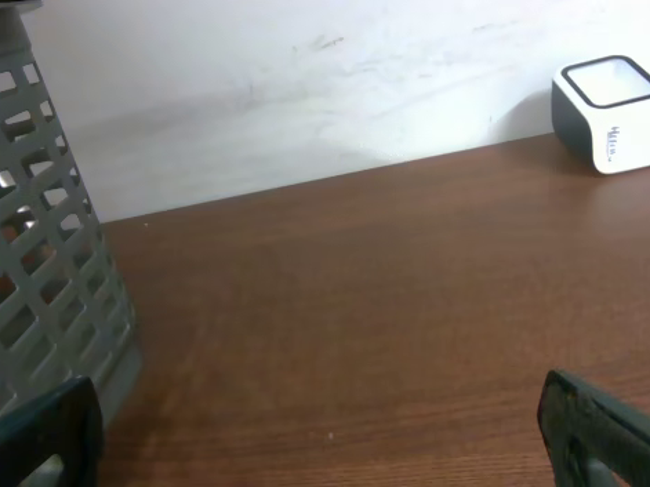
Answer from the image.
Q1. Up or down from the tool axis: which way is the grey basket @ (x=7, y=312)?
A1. down

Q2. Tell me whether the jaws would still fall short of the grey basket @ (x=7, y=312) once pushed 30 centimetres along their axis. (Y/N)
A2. N

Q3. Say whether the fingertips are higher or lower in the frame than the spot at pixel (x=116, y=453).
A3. higher

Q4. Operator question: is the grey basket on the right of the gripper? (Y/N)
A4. N

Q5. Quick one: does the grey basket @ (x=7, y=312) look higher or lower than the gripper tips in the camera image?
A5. higher

